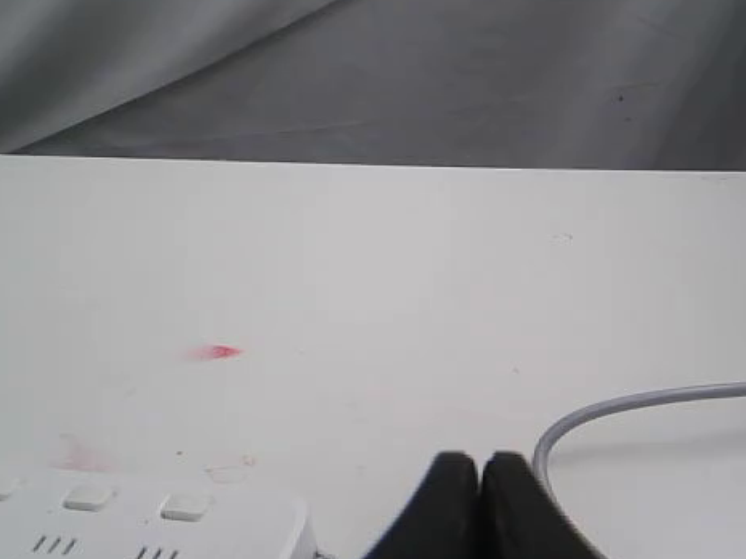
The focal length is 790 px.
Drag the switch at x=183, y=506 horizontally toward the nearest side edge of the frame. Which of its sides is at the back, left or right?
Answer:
right
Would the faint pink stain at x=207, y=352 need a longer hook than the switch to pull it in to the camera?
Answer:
yes
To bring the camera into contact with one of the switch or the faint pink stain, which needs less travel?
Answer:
the switch
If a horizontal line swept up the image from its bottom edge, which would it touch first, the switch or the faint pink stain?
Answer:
the switch
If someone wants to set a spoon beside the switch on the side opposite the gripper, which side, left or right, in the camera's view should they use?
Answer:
left
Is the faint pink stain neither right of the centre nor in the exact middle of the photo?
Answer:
yes
